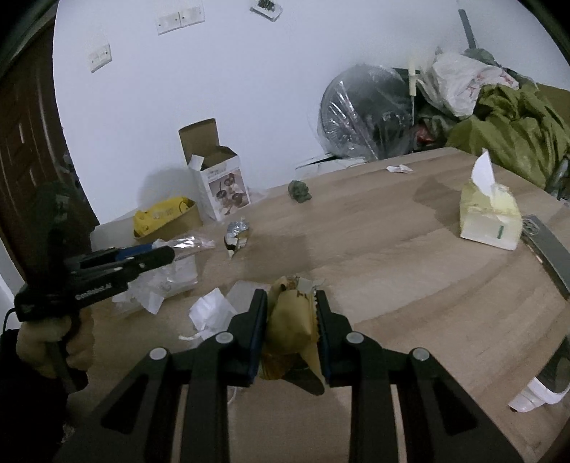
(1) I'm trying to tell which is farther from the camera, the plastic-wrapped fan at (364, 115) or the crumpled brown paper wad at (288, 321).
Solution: The plastic-wrapped fan.
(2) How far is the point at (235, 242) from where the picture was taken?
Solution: 34.5 cm.
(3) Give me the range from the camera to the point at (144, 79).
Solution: 51.0 cm.
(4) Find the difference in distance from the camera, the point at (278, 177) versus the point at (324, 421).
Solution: 77.8 cm.
